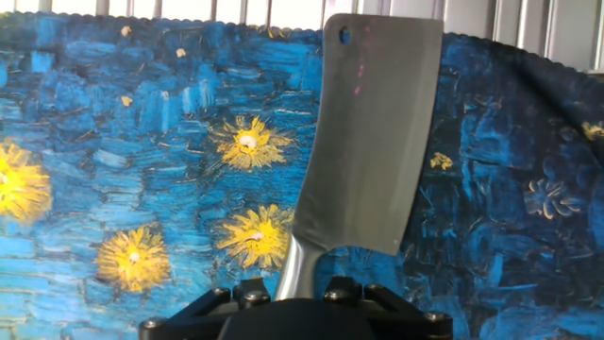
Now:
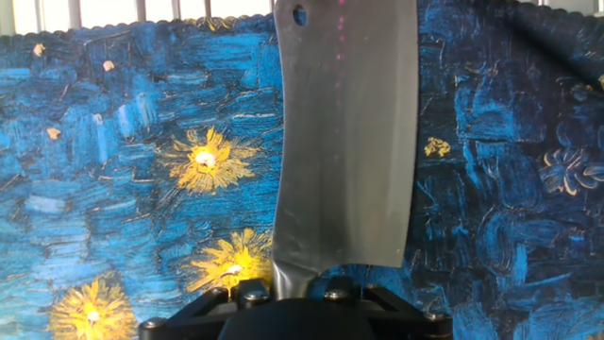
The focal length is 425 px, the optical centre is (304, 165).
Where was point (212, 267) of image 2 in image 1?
[240, 231]
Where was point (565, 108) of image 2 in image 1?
[553, 145]
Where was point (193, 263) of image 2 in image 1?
[225, 225]
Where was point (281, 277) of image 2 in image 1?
[296, 249]
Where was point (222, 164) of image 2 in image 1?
[260, 148]
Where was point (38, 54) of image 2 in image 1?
[124, 34]
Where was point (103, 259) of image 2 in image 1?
[150, 211]
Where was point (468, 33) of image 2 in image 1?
[481, 70]
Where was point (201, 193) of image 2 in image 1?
[240, 169]
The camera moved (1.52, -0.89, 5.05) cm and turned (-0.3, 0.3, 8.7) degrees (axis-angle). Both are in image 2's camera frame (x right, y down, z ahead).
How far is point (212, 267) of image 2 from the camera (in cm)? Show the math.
In image 1: (240, 231)
Lens distortion: small
Corrected for the turn = (240, 231) rotated by (0.3, -0.3, -8.7) degrees = (248, 238)
Shift in x = 248 - 212 = 36 px
Pixels from centre = 248 - 304 = -56 px
Depth = (focal length * move right - pixels from centre * move ahead) / shift = (425 * 1.52 - (-56) * 5.05) / 36 = (646 - (-282.8)) / 36 = 928.8 / 36 = 25.8 cm
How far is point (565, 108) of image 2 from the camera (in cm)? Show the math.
In image 1: (553, 145)
Lens distortion: small
Corrected for the turn = (553, 145) rotated by (0.3, -0.3, -8.7) degrees = (544, 106)
Shift in x = 544 - 565 = -21 px
Pixels from centre = 544 - 304 = 240 px
Depth = (focal length * move right - pixels from centre * move ahead) / shift = (425 * 1.52 - 240 * 5.05) / (-21) = (646 - 1212) / (-21) = -566 / (-21) = 27.0 cm
